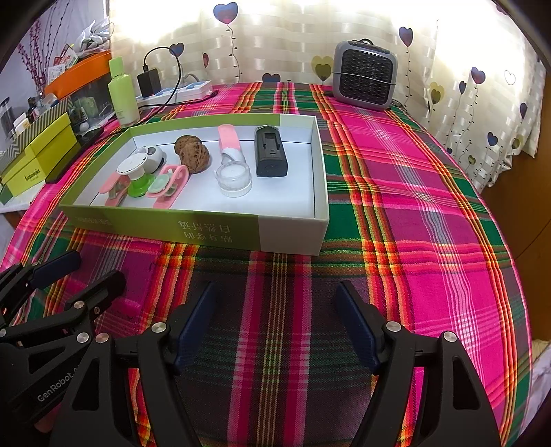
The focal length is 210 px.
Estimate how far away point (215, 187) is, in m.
0.175
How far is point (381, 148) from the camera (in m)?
0.223
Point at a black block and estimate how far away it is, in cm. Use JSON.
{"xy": [270, 153], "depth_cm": 17.2}
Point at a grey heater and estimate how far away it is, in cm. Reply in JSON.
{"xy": [365, 74], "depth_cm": 27.0}
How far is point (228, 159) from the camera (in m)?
0.172
